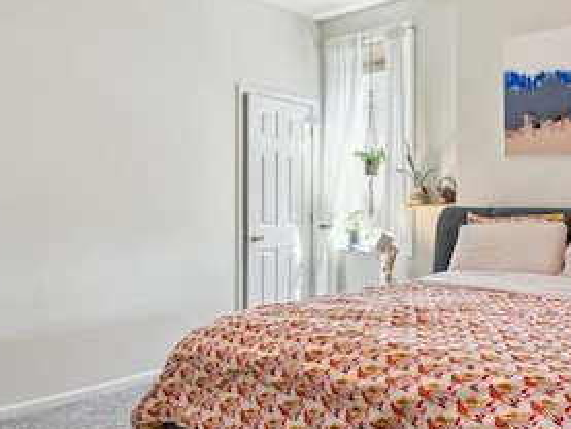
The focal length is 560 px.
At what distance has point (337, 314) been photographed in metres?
2.06

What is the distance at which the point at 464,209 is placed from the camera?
3653 mm

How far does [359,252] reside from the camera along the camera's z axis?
467 centimetres

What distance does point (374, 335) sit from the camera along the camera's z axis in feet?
5.65

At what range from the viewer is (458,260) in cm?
323

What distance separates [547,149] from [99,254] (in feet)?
9.48

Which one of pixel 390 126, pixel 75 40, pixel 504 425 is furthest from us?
pixel 390 126

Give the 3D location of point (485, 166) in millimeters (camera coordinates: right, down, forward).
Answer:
(1389, -333, 3650)

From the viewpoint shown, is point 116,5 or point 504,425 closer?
point 504,425

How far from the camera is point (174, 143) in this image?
4141 mm

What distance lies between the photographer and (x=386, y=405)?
141 centimetres

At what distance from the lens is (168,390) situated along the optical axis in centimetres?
213

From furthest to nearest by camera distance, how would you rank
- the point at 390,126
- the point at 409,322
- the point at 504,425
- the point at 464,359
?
the point at 390,126 → the point at 409,322 → the point at 464,359 → the point at 504,425

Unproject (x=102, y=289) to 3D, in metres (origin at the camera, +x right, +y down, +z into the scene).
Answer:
(-1.09, 0.47, 3.82)

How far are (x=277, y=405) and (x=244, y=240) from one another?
2.82 meters

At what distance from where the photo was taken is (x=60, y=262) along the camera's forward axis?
365 centimetres

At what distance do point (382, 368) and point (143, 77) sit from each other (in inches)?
120

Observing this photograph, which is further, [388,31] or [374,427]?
[388,31]

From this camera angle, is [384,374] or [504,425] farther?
[384,374]

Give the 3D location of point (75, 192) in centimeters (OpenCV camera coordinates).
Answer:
(-121, -13, 370)

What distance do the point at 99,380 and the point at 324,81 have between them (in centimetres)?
293

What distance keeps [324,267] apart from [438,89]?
6.00ft

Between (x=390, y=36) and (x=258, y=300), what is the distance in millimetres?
2348
